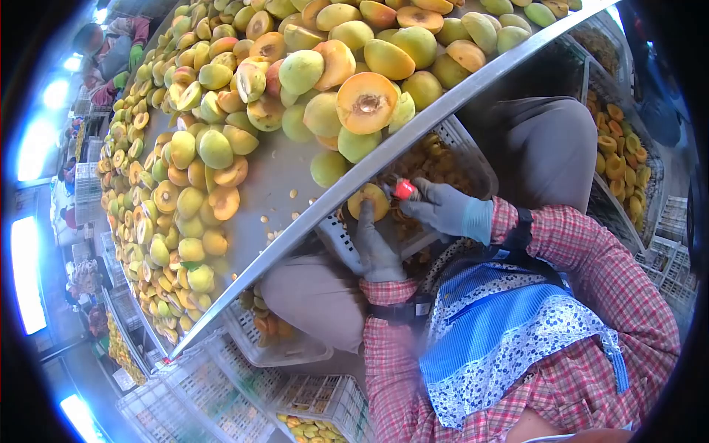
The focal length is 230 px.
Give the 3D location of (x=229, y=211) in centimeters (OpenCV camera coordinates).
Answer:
(-20.8, -1.8, 32.0)

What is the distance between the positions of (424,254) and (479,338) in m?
0.459

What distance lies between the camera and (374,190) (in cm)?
33.4

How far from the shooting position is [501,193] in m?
0.368

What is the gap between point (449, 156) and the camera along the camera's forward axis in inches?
18.85

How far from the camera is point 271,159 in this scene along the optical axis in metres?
0.323

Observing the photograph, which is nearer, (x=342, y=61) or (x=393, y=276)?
(x=342, y=61)

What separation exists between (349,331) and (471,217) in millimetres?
256

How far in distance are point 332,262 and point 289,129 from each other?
21.7 centimetres

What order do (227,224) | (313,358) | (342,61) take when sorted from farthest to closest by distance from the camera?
(313,358)
(227,224)
(342,61)

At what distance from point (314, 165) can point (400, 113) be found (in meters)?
0.126

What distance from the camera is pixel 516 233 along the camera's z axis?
0.826 ft

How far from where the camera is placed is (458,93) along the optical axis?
20.5 cm

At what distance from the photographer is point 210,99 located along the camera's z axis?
0.267 meters

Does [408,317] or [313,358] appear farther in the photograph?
[313,358]

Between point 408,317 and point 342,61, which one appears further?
point 408,317

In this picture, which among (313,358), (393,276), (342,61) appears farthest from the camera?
(313,358)

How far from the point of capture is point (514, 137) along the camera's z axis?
0.295 metres

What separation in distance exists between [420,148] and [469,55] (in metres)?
0.311

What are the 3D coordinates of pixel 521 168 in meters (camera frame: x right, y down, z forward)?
(0.262, -0.088, 0.292)

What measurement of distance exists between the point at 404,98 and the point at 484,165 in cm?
24.1

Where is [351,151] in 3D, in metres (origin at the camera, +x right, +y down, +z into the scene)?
(-0.009, -0.081, 0.250)

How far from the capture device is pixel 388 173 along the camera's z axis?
21.97 inches
